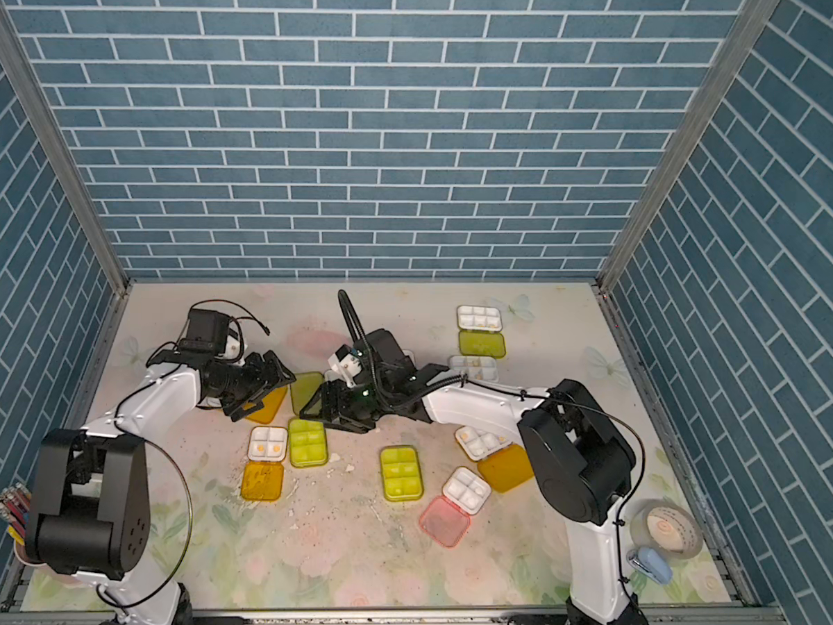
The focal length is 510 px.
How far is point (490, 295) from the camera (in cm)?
121.9
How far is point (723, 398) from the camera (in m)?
0.895
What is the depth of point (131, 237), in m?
1.167
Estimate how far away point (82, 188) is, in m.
1.051
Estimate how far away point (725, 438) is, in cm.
89.3
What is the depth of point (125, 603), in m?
0.561
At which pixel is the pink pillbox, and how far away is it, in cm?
(466, 492), 89.8 cm
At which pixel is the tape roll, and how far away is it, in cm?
(666, 526), 87.2 cm
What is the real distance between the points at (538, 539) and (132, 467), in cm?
68.8
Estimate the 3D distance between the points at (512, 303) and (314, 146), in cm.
57.8
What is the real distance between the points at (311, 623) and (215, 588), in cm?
16.0
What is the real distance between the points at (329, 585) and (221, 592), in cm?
16.9
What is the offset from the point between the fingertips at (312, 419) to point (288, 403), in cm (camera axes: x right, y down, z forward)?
-5.3, -1.3, 10.1
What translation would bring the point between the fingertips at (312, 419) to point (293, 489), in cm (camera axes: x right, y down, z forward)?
-3.3, 12.2, -0.6
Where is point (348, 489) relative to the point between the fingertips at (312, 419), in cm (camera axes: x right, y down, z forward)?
6.5, 12.4, -0.1
